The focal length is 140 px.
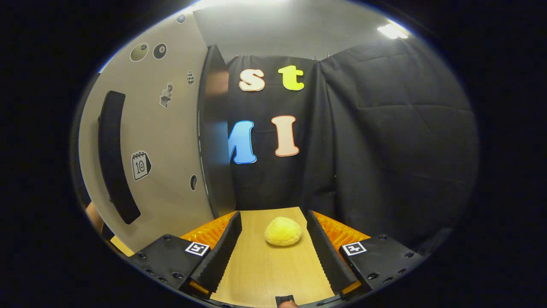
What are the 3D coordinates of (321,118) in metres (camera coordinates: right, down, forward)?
(0.298, -0.281, 0.801)

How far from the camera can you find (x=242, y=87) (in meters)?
0.767

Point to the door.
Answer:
(171, 128)

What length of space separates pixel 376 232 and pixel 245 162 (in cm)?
95.2

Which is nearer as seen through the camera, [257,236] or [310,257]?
[310,257]

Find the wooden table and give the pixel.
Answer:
(265,269)

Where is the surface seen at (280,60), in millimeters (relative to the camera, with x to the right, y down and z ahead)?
(43, -845, 800)

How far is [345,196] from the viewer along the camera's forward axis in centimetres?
72.5

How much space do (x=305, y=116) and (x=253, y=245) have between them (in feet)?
2.777

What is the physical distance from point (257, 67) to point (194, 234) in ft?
3.490

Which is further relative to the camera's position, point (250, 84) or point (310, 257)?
point (250, 84)

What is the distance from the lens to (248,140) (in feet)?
2.567

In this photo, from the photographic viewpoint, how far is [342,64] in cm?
64.8

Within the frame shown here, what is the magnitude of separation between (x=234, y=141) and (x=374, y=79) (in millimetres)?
954

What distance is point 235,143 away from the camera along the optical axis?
769 mm

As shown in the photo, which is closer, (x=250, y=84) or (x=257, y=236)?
(x=257, y=236)

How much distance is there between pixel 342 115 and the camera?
0.717 meters

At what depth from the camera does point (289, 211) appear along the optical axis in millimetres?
712

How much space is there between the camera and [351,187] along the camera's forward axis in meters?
0.696
